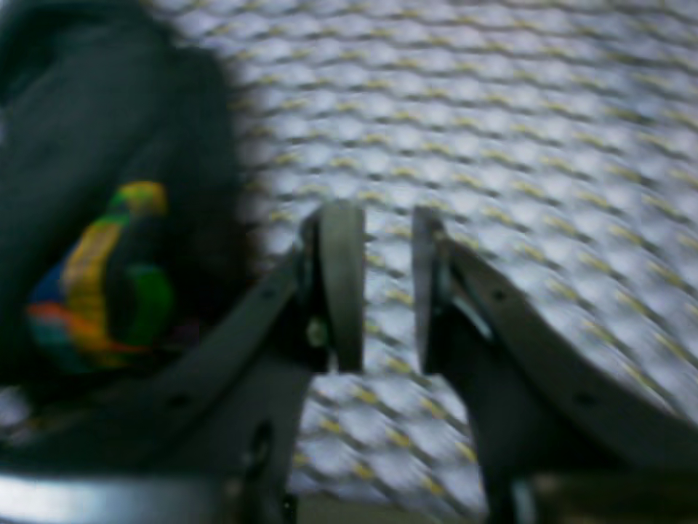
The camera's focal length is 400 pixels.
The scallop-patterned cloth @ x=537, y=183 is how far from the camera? Maybe 24 centimetres.
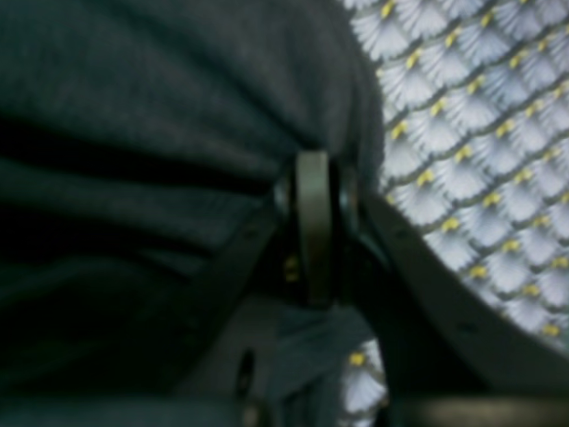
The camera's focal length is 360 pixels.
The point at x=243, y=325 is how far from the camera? Maybe 7 centimetres.
